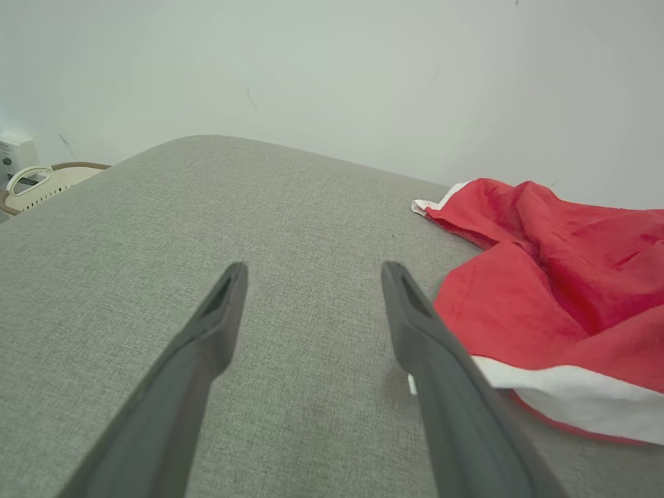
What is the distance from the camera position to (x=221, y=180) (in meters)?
0.331

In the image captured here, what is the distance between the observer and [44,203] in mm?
273

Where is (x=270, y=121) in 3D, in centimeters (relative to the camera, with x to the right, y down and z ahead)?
(-11.4, -23.2, 60.1)

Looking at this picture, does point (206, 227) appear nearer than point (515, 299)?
No

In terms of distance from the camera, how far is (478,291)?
0.234 m

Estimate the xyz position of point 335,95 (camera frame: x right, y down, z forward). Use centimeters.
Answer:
(0.5, -25.9, 56.3)

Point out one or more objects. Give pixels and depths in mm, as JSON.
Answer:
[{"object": "garment", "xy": [586, 283], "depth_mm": 235}]

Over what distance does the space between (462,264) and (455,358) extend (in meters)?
0.220

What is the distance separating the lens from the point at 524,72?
1.673 feet

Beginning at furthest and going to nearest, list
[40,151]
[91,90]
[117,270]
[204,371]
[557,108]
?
[40,151], [91,90], [557,108], [117,270], [204,371]

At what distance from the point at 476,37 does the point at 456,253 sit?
39.4 centimetres

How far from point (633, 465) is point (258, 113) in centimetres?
62.2

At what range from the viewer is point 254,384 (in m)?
0.175

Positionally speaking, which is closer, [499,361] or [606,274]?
[499,361]

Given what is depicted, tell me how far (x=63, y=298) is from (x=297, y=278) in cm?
14.7

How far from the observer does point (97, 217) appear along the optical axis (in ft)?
0.846

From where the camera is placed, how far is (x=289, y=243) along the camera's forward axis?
261 millimetres

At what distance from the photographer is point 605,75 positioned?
1.627ft
